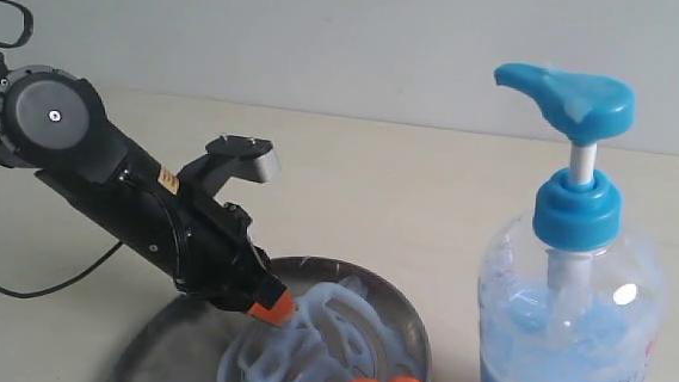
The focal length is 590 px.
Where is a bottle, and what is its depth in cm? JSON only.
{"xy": [572, 278], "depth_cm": 25.7}
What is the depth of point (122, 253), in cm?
60.3
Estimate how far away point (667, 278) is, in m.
0.485
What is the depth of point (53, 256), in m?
0.614
